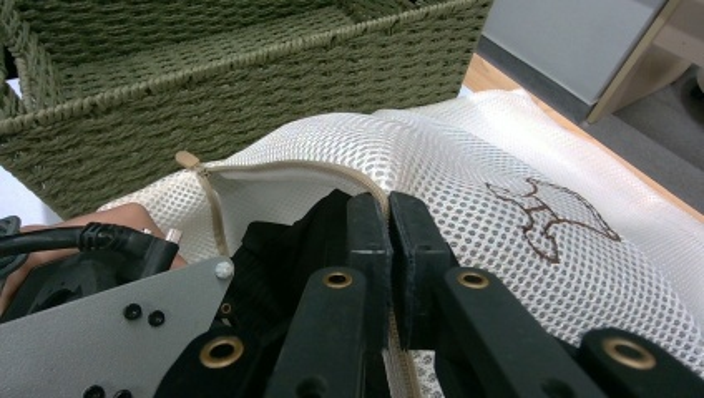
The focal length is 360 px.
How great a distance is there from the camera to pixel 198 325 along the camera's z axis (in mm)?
109

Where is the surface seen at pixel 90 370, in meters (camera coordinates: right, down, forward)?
(-0.068, 0.045, 0.093)

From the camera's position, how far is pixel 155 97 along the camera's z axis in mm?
222

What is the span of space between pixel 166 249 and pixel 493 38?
165.7 centimetres

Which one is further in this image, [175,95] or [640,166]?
[640,166]

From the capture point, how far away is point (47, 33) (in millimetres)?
376

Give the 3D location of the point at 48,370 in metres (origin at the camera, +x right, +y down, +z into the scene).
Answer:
(-0.075, 0.043, 0.089)

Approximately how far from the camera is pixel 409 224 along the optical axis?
0.286 feet

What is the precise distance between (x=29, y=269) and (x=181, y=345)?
69mm

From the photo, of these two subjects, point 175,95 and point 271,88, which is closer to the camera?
point 175,95

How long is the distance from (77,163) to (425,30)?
275mm

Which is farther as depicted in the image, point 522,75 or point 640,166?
point 522,75

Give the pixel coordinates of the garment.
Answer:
(283, 241)

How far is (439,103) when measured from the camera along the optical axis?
38.3cm

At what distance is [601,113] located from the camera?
4.311 ft

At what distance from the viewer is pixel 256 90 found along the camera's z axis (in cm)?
25.9

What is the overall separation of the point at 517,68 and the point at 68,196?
1576 millimetres

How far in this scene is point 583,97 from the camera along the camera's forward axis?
1301mm
